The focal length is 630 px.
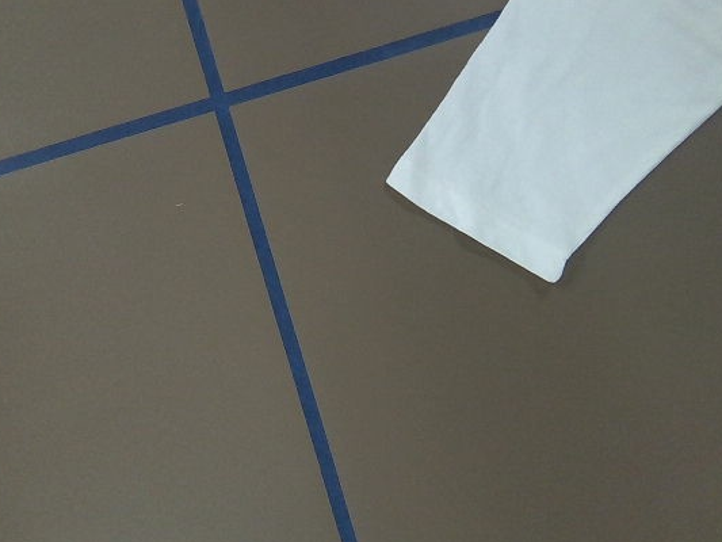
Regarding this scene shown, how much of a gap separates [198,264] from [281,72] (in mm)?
142

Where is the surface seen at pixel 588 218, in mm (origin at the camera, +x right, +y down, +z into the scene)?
(152, -35, 424)

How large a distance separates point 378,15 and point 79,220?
0.246m

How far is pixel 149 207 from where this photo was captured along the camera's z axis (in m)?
0.423

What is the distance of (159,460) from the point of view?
16.56 inches

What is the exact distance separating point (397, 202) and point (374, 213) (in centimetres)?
1.7

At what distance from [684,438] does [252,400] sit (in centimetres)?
28.8

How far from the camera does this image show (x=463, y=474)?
0.421 metres

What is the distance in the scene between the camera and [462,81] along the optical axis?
16.80 inches

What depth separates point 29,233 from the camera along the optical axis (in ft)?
1.384

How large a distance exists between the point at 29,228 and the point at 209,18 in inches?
7.40

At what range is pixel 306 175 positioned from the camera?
0.425m

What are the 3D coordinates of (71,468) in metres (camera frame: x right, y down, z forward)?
(-0.194, 0.132, 0.420)

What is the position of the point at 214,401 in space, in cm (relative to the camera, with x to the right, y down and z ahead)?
(-9.8, 8.7, 42.1)

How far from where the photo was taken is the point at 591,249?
0.426 m

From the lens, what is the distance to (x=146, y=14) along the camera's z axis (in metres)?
0.425

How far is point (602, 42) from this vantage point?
428mm

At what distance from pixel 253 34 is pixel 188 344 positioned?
0.215 m
